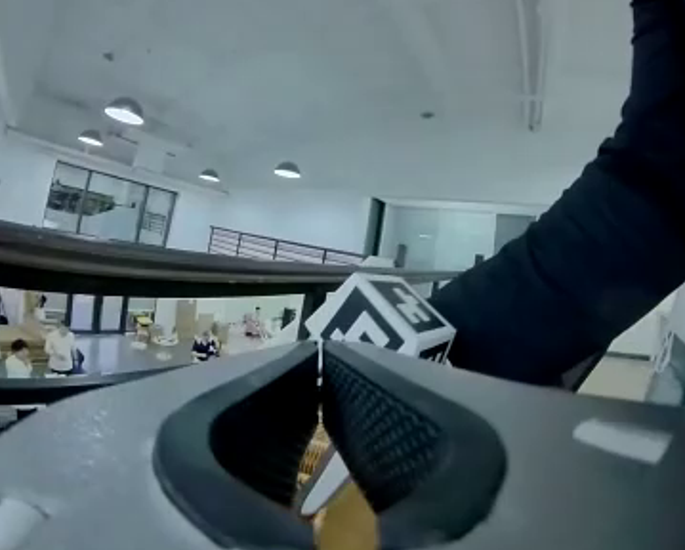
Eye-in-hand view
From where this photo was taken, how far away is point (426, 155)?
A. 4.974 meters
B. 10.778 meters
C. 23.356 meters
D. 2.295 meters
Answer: A
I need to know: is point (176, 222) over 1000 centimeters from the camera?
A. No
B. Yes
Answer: A
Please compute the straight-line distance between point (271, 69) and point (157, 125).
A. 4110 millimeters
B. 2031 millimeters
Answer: A
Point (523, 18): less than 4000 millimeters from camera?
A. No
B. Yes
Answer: B
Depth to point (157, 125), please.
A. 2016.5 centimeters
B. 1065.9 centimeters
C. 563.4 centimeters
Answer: C
